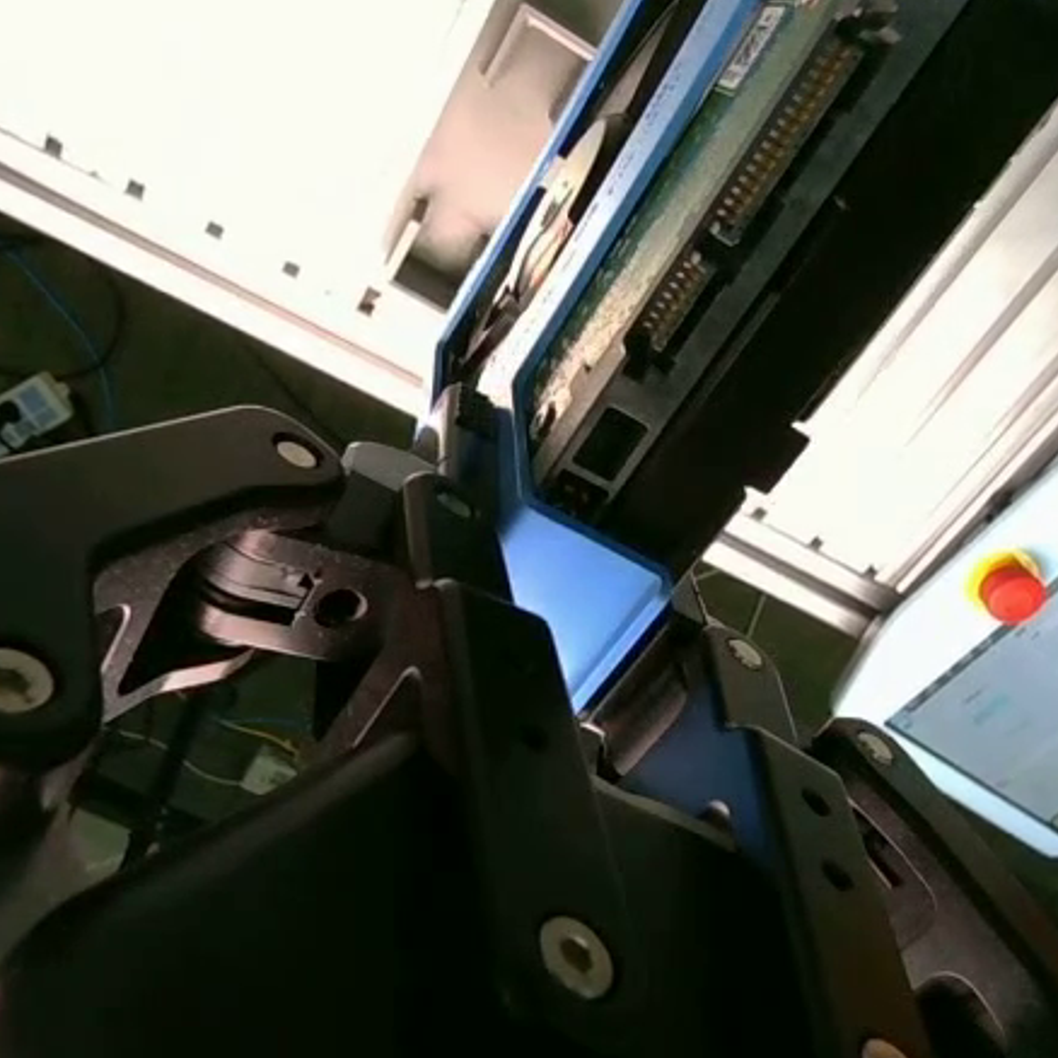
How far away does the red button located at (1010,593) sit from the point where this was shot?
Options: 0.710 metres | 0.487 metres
0.487 metres
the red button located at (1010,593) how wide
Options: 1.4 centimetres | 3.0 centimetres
3.0 centimetres
